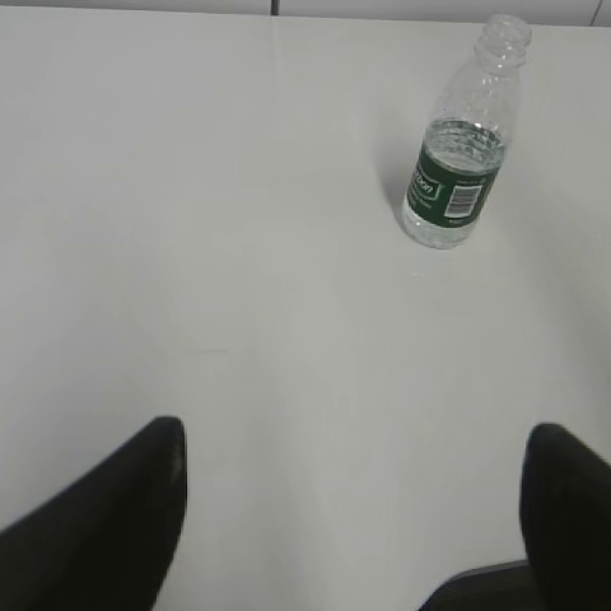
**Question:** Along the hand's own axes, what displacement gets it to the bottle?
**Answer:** It's 7.3 cm right, 1.4 cm up and 31.8 cm forward.

